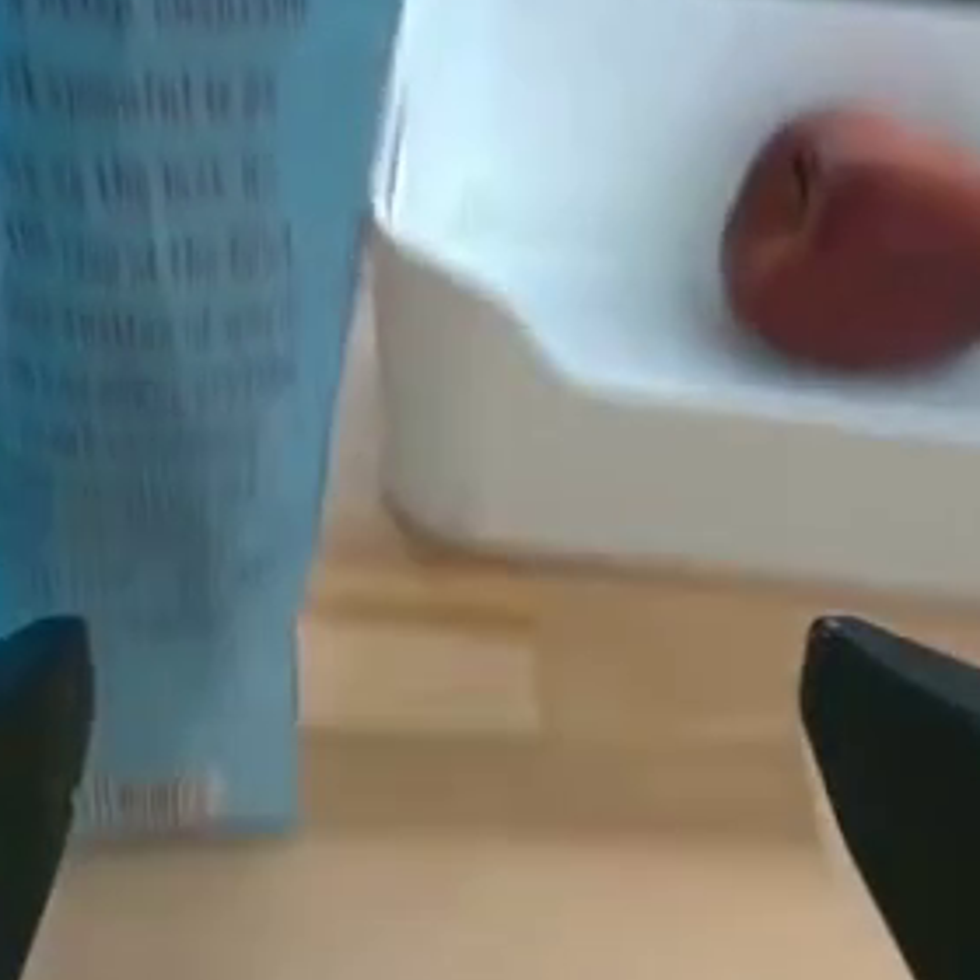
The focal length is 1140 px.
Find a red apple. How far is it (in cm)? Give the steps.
Position in the image: (887, 243)
Edge pixels: (842, 368), (930, 133)
Size in pixels = √((930 - 842)² + (368 - 133)²) = 251 px
Real size ≈ 6.0 cm
Distance from the camera = focal length · real size / size in pixels = 1140 · 6.0 / 251 = 27.3 cm
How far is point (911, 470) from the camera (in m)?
0.223
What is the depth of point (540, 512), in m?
0.250
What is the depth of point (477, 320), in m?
0.212
